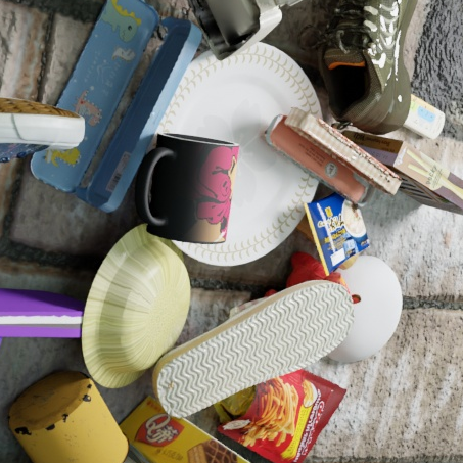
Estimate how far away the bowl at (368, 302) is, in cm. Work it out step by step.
Endpoints: (367, 255), (355, 362)
Physical size: about 14.4 cm
Size in pixels = sqrt((367 - 355)^2 + (362 - 255)^2) = 108 px
Focal length: about 940 px
Distance = focal length * physical size / size in pixels = 940 * 14.4 / 108 = 125.3 cm
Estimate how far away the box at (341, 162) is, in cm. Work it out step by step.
Endpoints: (279, 115), (392, 195)
Physical size: about 15.7 cm
Size in pixels = sqrt((392 - 279)^2 + (195 - 115)^2) = 138 px
Distance = focal length * physical size / size in pixels = 940 * 15.7 / 138 = 106.9 cm
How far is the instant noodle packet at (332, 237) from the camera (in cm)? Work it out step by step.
Endpoints: (318, 199), (347, 266)
Physical size: about 8.8 cm
Size in pixels = sqrt((347 - 318)^2 + (266 - 199)^2) = 73 px
Distance = focal length * physical size / size in pixels = 940 * 8.8 / 73 = 113.3 cm
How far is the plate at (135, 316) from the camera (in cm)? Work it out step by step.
Endpoints: (171, 244), (96, 382)
Physical size: about 16.9 cm
Size in pixels = sqrt((171 - 96)^2 + (382 - 244)^2) = 157 px
Distance = focal length * physical size / size in pixels = 940 * 16.9 / 157 = 101.2 cm
